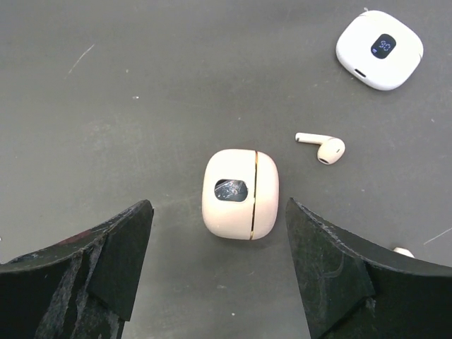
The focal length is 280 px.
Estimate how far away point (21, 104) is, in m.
0.187
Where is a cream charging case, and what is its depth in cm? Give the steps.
Pixel: (240, 194)
Endpoints: (237, 239), (243, 149)
Size in pixels = sqrt((243 - 237)^2 + (239 - 149)^2) = 90 px
Real size ≈ 5.2 cm
Depth = focal length * real size / size in pixels = 280 * 5.2 / 90 = 16.2 cm
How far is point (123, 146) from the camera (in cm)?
18.3
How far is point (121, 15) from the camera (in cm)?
20.2
